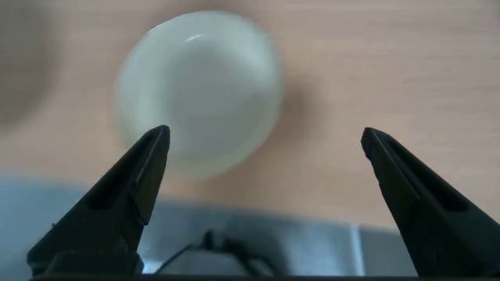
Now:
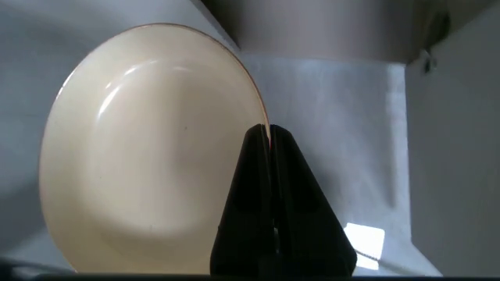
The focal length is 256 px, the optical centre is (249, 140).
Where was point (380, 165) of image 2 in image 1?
[346, 264]
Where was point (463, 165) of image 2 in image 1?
out of view
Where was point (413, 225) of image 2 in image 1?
out of view
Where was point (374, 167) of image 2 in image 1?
[342, 266]
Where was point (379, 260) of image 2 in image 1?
out of view
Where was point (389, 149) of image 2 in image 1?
[352, 251]
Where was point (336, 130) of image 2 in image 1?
[311, 235]
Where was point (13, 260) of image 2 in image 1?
out of view
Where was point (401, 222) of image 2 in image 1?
out of view
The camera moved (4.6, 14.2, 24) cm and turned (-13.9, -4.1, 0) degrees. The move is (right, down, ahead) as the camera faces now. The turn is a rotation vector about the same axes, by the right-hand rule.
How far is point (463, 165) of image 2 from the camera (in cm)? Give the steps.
Match in image 1: out of view, so can't triangulate
Estimated depth ≈ 36.4 cm
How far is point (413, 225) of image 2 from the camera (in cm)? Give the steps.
Match in image 1: out of view, so can't triangulate
Estimated depth ≈ 55.6 cm
